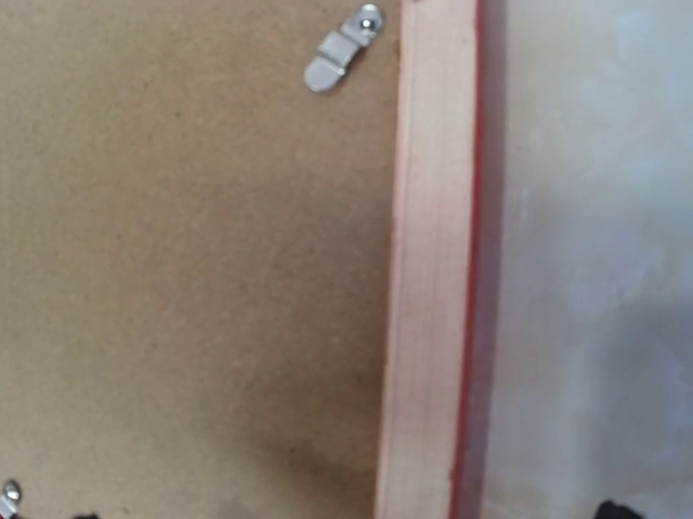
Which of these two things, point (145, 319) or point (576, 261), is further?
point (145, 319)

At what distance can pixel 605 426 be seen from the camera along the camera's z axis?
11.0 cm

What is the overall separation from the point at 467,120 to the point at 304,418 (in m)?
0.076

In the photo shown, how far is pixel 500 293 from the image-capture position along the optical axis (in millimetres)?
117

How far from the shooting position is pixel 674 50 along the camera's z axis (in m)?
0.108

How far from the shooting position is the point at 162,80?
0.449 ft

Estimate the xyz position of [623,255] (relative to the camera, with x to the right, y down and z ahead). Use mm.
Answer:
(60, -1, 111)

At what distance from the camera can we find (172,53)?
0.448ft

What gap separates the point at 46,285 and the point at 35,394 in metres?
0.032

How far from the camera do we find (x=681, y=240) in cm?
10.7

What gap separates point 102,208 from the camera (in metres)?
0.141

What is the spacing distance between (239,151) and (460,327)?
67 mm

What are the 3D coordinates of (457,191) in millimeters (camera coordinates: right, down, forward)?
(23, -14, 108)

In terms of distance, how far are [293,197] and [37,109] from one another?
87mm

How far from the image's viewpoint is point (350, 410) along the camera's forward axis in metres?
0.123

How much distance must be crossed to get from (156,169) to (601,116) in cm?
10.8

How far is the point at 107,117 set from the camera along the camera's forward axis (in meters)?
0.141

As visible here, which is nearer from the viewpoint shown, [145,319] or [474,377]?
[474,377]

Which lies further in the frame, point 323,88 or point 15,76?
point 15,76

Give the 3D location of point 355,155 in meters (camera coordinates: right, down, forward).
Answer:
(0.003, -0.024, 0.124)

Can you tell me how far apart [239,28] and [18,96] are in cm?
7.6
